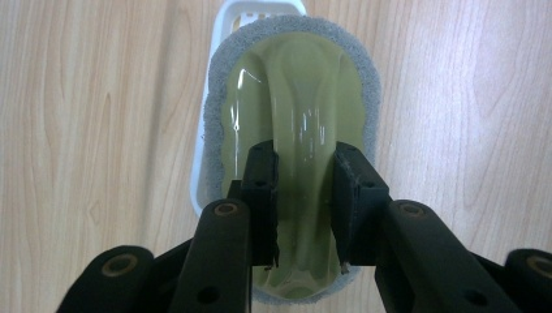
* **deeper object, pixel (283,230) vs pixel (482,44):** pixel (482,44)
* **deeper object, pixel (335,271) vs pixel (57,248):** pixel (57,248)
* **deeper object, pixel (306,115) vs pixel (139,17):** pixel (139,17)
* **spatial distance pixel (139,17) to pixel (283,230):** 22.5 centimetres
